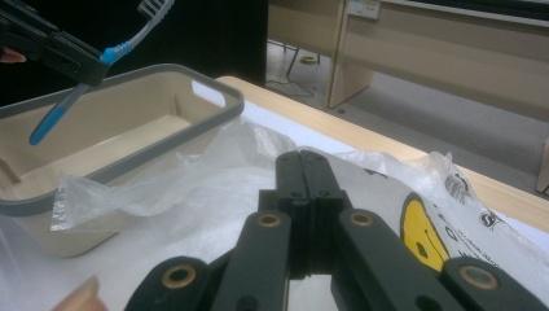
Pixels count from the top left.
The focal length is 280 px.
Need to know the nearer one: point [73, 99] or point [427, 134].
Point [73, 99].

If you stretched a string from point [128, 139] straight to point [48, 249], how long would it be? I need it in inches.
About 8.1 inches.

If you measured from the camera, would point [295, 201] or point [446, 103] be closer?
Point [295, 201].

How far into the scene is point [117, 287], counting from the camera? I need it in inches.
About 10.0 inches.

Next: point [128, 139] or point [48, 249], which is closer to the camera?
Point [48, 249].

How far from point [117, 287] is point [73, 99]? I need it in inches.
About 6.8 inches.

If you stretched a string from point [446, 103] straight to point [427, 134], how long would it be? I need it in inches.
About 20.8 inches.

